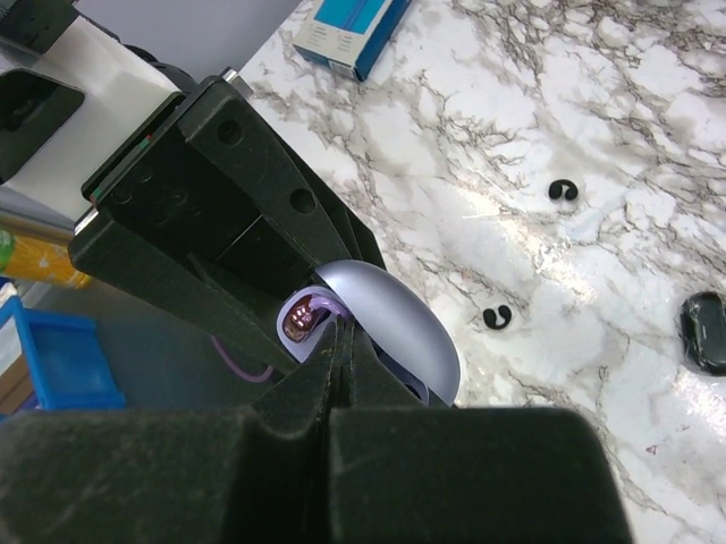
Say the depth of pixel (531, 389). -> about 41.1 centimeters
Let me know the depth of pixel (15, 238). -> about 60.9 centimeters
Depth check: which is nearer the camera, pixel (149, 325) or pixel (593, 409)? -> pixel (593, 409)
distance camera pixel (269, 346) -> about 19.2 centimeters
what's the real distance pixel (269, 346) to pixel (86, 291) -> about 65.6 centimeters
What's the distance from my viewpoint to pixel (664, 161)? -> about 40.3 centimeters
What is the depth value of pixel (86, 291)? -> about 70.7 centimeters
